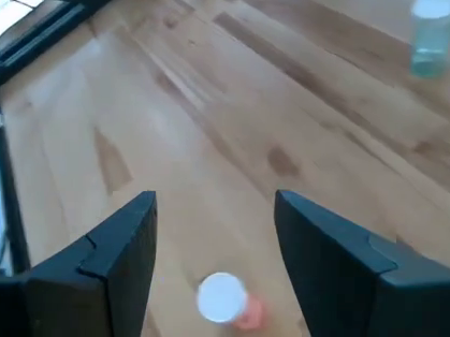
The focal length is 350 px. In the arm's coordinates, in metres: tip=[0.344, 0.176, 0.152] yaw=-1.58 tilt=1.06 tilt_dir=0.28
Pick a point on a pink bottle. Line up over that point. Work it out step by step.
Pink bottle: at (223, 299)
Spot straight below the gripper: (315, 303)
Error right in the picture ≈ -0.041 m
Error up in the picture ≈ -0.005 m
Picture right, in the arm's axes = (cos(yaw), sin(yaw)) = (cos(-1.58), sin(-1.58)) = (-0.009, -1.000)
Picture up, in the arm's axes = (-sin(yaw), cos(yaw)) = (1.000, -0.009)
Move = error right × picture right + error up × picture up = -0.041 × (-0.009, -1.000) + (-0.005) × (1.000, -0.009) = (-0.005, 0.041) m
Target = tip + move = (0.344, 0.176) + (-0.005, 0.041) = (0.339, 0.217) m
Length of the move = √((-0.005)² + 0.041²) = 0.041 m
Lined up to begin with (within 0.02 m)? 0.041 ≥ 0.02, so no
